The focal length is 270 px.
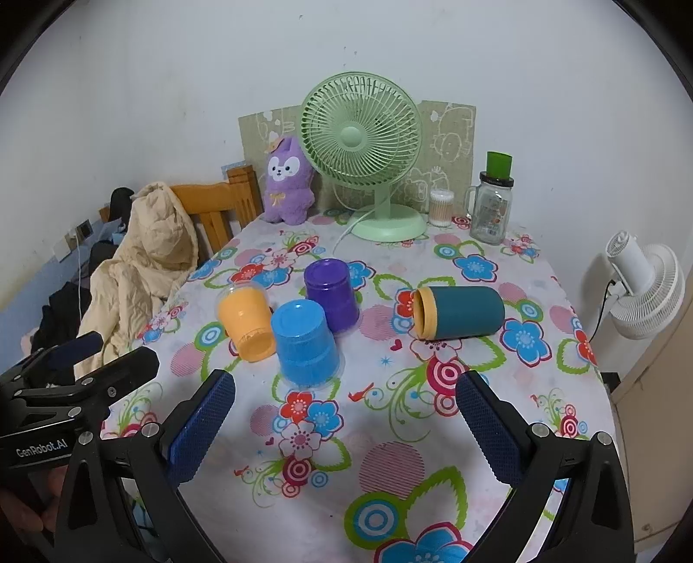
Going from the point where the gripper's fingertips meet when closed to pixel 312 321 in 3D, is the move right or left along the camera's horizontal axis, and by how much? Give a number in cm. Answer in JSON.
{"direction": "left", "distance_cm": 3.0}

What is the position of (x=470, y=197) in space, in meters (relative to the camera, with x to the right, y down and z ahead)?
(0.310, -0.244, 0.571)

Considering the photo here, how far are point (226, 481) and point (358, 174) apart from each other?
0.470 meters

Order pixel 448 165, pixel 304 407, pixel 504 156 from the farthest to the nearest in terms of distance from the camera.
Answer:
pixel 448 165 > pixel 504 156 > pixel 304 407

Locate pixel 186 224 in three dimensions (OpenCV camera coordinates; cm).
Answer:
(-53.2, -24.1, 76.3)

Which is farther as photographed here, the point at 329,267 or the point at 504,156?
the point at 504,156

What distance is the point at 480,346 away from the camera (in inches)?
11.71

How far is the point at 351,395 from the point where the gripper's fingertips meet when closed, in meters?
0.155

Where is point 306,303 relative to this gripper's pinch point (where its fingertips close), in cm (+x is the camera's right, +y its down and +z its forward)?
(-3.9, -2.9, 13.4)

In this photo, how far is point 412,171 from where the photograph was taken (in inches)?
22.64

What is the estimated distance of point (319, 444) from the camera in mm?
226

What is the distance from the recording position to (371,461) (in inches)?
8.23

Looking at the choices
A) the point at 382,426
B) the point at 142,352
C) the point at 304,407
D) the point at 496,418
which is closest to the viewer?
the point at 496,418

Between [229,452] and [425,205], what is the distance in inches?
25.28

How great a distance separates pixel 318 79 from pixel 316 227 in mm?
375

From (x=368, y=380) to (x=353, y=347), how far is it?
51 millimetres

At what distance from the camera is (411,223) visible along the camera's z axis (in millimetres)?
532

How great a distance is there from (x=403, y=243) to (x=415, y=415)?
354 millimetres

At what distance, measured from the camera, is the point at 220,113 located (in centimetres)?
56.1

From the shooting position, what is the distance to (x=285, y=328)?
0.242 m

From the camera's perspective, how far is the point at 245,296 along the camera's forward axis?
0.308 meters

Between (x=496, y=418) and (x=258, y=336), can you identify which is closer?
(x=496, y=418)

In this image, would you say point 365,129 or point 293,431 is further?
point 365,129

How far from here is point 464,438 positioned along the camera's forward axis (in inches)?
8.39

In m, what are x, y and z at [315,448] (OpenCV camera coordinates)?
(-0.028, 0.144, 0.223)

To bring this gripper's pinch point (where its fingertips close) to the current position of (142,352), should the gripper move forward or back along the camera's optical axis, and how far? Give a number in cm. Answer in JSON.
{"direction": "back", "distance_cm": 1.9}

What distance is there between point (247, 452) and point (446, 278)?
373 millimetres
